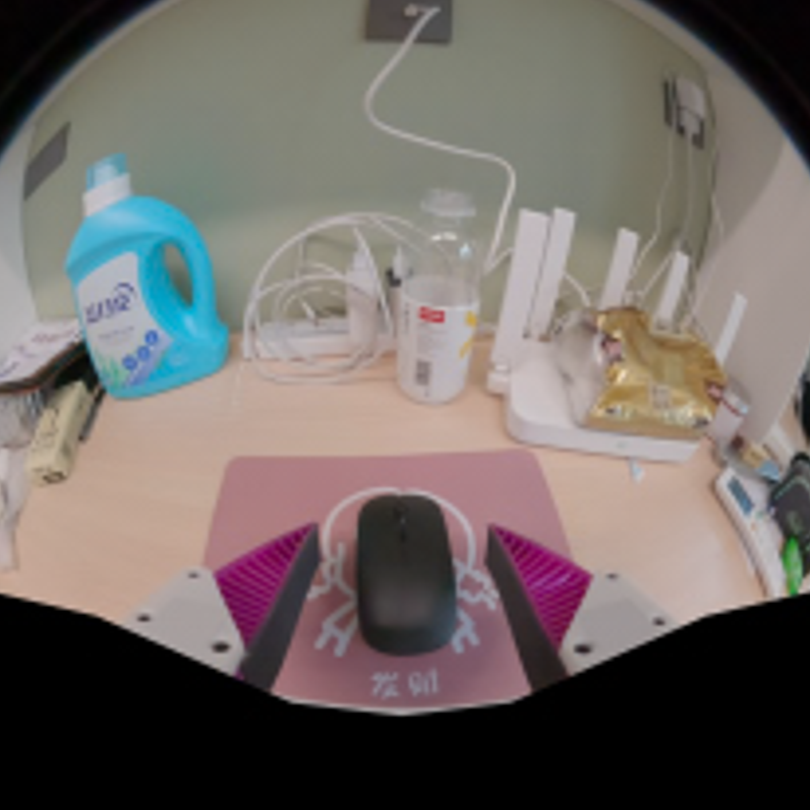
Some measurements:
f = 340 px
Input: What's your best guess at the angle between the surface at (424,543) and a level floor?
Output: About 12 degrees
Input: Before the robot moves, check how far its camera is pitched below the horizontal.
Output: About 43 degrees
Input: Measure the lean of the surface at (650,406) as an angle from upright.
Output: About 40 degrees
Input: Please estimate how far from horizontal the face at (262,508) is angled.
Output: About 0 degrees
